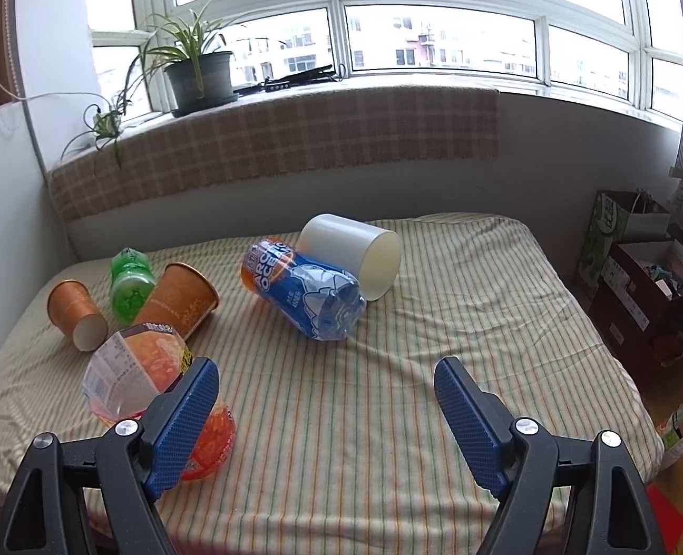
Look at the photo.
[INFO] the blue bottle at <304, 290> to the white cup at <354, 253> dist: 2.4 inches.
[INFO] depth to the white cup at <354, 253>: 11.6 inches.
[INFO] distance from camera to pixel <193, 350>: 11.6 inches.
[INFO] pixel <410, 225> rearward offset from the blue bottle at <304, 290>: 6.7 inches.
[INFO] farther from viewpoint pixel <117, 273> vs pixel <290, 193>: Pixel <290, 193>.
[INFO] lens-to-pixel <540, 145> distance: 19.2 inches.
[INFO] Distance (pixel <540, 145>, pixel <260, 215>): 21.3 inches.
